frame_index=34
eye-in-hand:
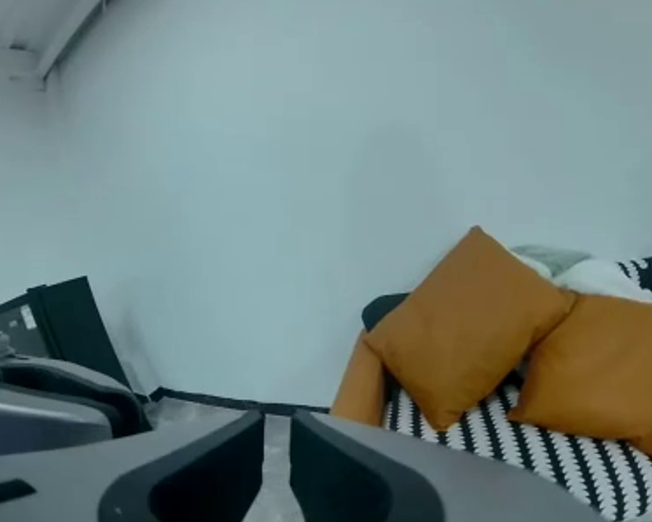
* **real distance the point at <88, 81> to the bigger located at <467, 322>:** 237 centimeters
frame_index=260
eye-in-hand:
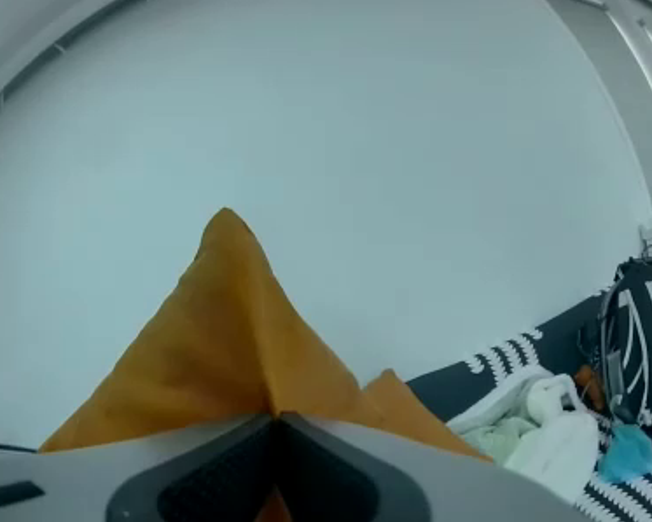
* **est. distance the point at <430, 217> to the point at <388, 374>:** 51 centimeters
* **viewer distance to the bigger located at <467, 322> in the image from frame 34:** 69 centimeters
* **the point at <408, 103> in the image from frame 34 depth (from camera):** 82 centimeters
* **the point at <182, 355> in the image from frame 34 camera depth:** 133 centimeters
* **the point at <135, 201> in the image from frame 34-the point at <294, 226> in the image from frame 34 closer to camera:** The point at <294, 226> in the image from frame 34
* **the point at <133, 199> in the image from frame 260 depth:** 79 centimeters
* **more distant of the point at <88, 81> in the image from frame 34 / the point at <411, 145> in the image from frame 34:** The point at <88, 81> in the image from frame 34
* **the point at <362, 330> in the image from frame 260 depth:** 80 centimeters
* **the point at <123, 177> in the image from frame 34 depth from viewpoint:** 119 centimeters
